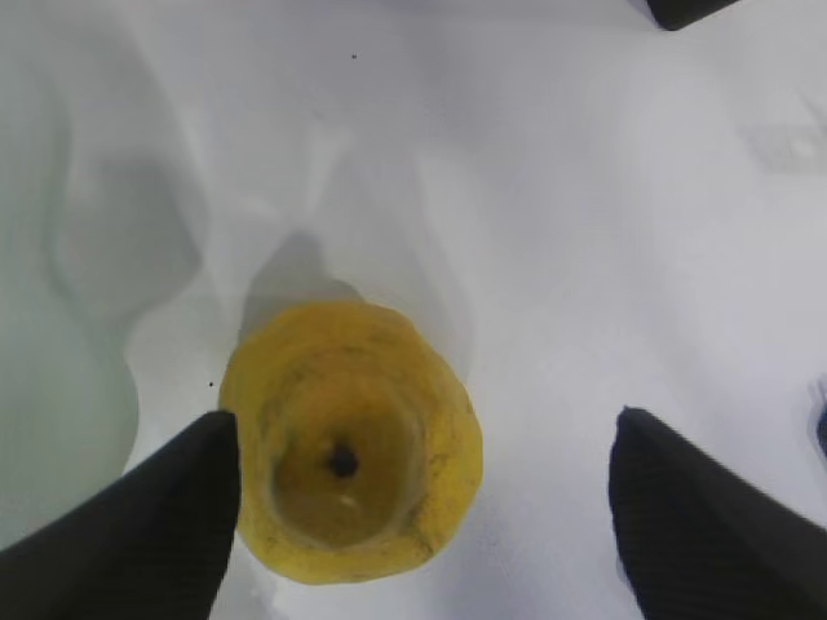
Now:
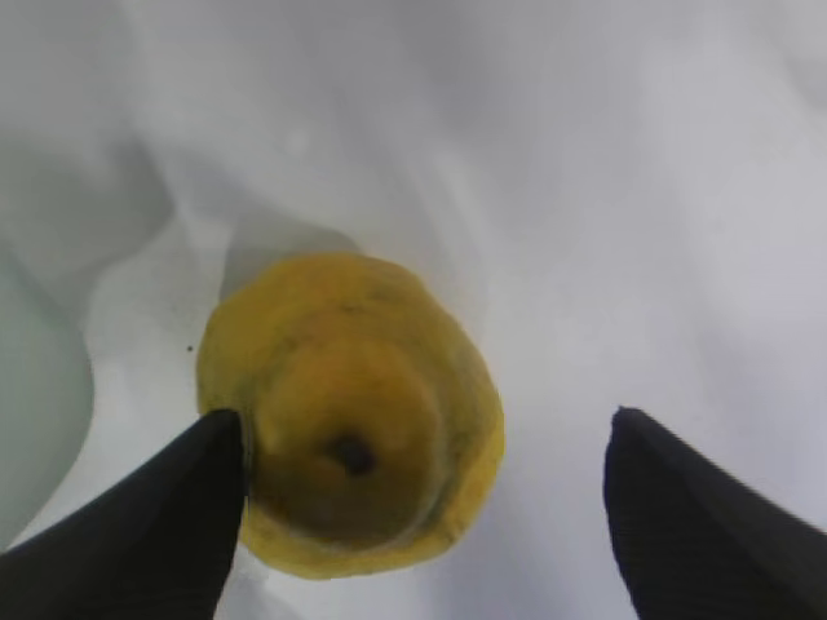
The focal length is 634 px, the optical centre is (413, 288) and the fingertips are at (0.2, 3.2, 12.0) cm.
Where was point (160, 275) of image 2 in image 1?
[188, 319]
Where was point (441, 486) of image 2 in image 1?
[418, 498]
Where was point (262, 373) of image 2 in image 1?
[273, 401]
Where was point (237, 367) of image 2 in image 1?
[252, 397]
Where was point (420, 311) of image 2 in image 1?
[411, 350]
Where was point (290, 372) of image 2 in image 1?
[296, 398]
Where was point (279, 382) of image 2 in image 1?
[287, 407]
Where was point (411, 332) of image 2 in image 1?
[401, 367]
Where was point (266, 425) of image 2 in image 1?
[275, 443]
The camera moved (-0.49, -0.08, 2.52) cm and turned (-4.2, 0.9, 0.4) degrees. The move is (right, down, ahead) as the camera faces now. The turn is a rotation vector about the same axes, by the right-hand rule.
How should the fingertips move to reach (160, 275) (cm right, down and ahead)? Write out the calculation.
In image 1: (188, 319)
Lens distortion: small
Without the rotation = (188, 319) rotated by (4.2, -0.9, -0.4) degrees = (177, 274)
Shift in x = 177 - 160 = 17 px
Pixels from centre = 177 - 413 = -236 px
Depth = (focal length * move right - pixels from centre * move ahead) / shift = (634 * (-0.49) - (-236) * 2.52) / 17 = (-310.66 - (-594.72)) / 17 = 284.06 / 17 = 16.7 cm
Right of the camera = (x - centre x) * depth / focal length = (160 - 413) * 16.7 / 634 = -6.7 cm
Down from the camera = (y - centre y) * depth / focal length = (275 - 288) * 16.7 / 634 = -0.3 cm
From the fingertips = (right, down, depth) - fingertips = (-6.7, -0.3, 16.7) - (0.2, 3.2, 12.0) = (-6.9, -3.5, 4.7) cm
Between the fingers? no
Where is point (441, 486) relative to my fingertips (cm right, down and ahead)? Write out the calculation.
In image 1: (418, 498)
Lens distortion: small
Without the rotation = (418, 498) rotated by (4.2, -0.9, -0.4) degrees = (409, 448)
Shift in y = 448 - 486 = -38 px
Pixels from centre = 448 - 288 = 160 px
Depth = (focal length * move down - pixels from centre * move ahead) / shift = (634 * (-0.08) - 160 * 2.52) / (-38) = (-50.72 - 403.2) / (-38) = -453.92 / (-38) = 11.9 cm
Right of the camera = (x - centre x) * depth / focal length = (441 - 413) * 11.9 / 634 = 0.5 cm
Down from the camera = (y - centre y) * depth / focal length = (486 - 288) * 11.9 / 634 = 3.7 cm
From the fingertips = (right, down, depth) - fingertips = (0.5, 3.7, 11.9) - (0.2, 3.2, 12.0) = (0.3, 0.5, -0.1) cm
Between the fingers? yes
